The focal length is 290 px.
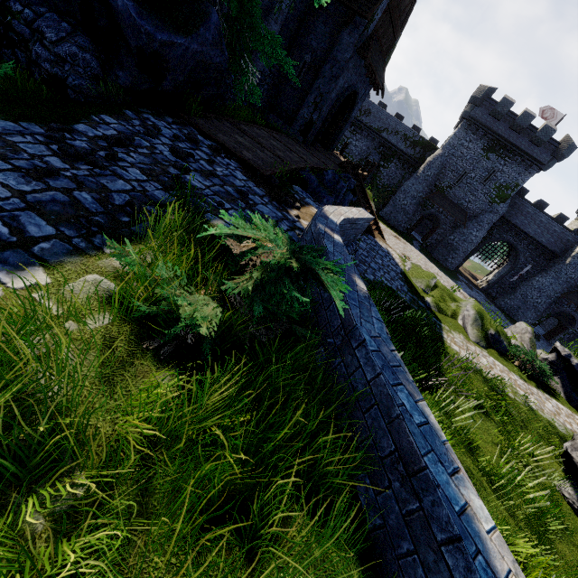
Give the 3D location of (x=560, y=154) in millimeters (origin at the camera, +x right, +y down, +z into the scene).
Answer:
(28421, -14045, 30266)

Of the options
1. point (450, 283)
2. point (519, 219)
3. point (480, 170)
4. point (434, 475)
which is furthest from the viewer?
point (519, 219)

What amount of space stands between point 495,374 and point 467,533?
11601mm

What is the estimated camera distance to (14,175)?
2959 millimetres

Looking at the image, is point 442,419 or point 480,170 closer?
point 442,419

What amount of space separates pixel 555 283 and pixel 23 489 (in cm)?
4623

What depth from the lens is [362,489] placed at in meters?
2.40

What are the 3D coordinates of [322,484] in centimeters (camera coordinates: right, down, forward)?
(26, 152, 225)

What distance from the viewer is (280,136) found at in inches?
536

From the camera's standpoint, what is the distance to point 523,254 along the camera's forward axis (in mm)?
37656

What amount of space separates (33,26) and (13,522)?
8664 mm

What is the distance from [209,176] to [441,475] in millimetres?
5559

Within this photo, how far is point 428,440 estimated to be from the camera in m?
2.22

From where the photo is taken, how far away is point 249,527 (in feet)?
5.74

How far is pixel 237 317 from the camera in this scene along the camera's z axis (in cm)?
281

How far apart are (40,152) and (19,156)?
0.34 m

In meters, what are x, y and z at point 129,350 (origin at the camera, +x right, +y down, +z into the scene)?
(-1.19, 0.46, 2.16)

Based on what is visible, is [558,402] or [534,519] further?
[558,402]

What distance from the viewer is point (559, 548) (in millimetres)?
6082

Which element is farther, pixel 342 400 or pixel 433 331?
pixel 433 331

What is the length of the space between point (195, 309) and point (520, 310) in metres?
44.9

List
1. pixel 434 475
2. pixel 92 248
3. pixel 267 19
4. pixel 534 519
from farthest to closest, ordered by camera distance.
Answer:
pixel 267 19, pixel 534 519, pixel 92 248, pixel 434 475

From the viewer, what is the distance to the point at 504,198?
1337 inches
